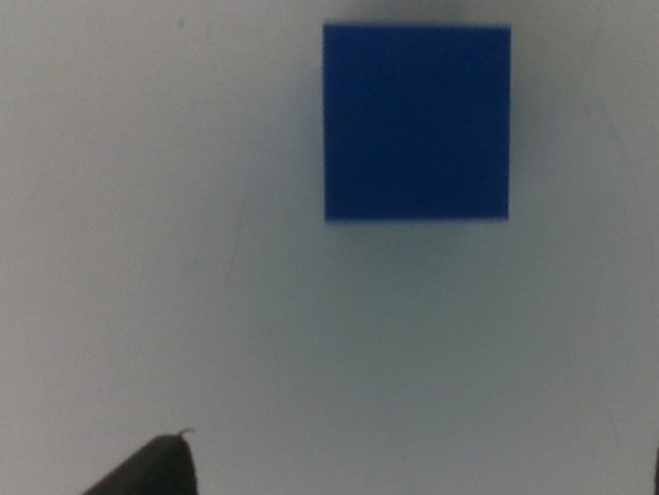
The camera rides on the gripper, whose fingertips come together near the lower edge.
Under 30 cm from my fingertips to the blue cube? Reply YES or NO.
YES.
